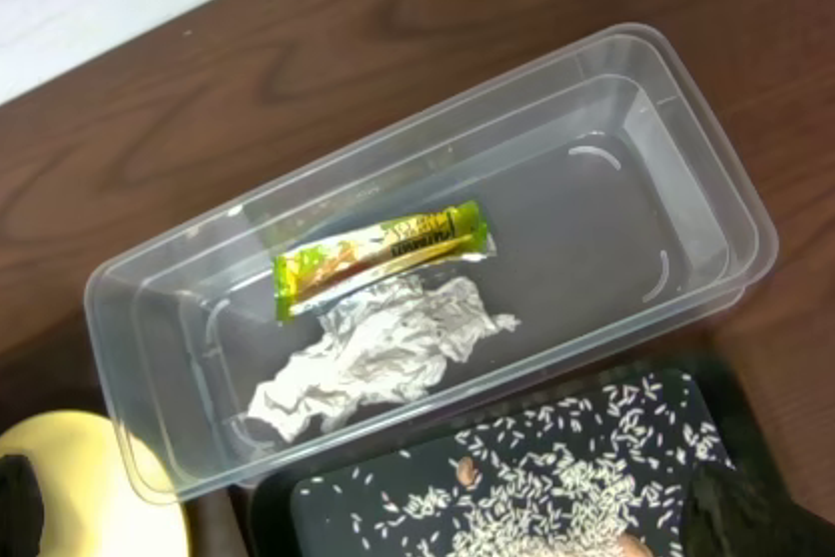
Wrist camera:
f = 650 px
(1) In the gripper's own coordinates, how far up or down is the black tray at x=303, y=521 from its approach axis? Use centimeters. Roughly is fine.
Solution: down by 23 centimetres
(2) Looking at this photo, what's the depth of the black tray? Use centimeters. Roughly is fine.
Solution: about 40 centimetres
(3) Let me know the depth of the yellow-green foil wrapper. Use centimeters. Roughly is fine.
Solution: about 39 centimetres
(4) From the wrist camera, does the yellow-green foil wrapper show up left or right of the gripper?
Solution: left
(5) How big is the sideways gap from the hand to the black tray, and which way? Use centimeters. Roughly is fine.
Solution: left by 3 centimetres
